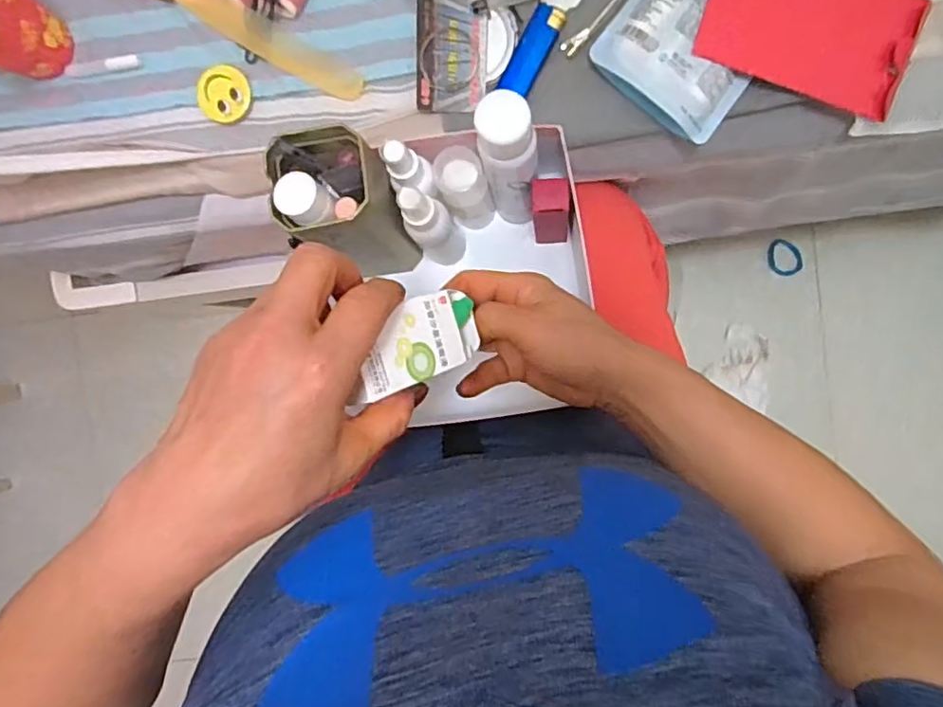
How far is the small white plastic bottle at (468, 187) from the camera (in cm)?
45.8
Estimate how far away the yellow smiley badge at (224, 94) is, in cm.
46.7
